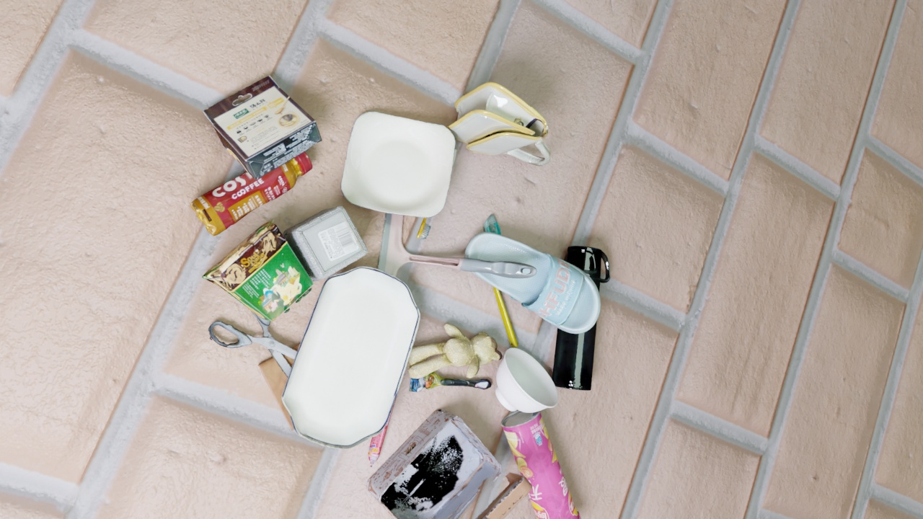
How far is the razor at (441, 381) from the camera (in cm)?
107.6
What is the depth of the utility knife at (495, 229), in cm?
112.0
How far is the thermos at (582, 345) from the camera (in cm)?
114.4
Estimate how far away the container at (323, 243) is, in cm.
95.8
